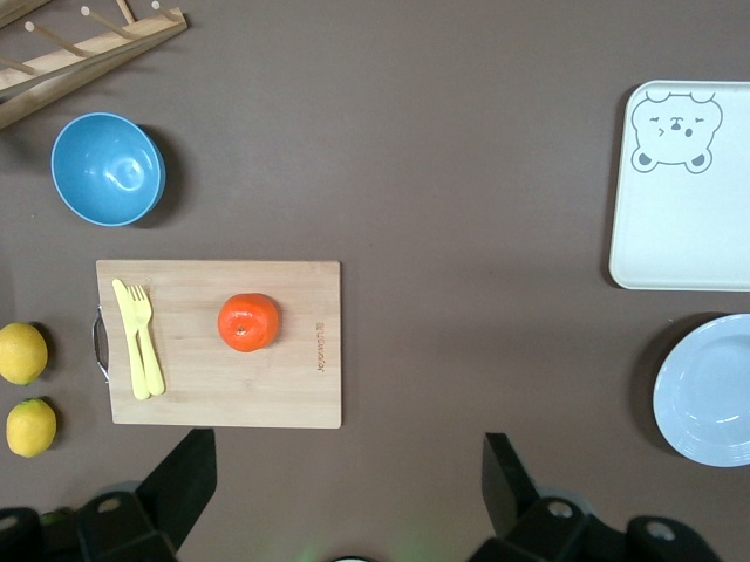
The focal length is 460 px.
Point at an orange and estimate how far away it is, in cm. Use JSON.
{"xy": [249, 322], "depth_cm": 56.1}
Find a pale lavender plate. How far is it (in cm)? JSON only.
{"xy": [709, 392], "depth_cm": 63.4}
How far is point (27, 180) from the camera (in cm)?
60.4
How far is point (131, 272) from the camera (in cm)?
61.2
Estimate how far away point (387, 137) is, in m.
0.590
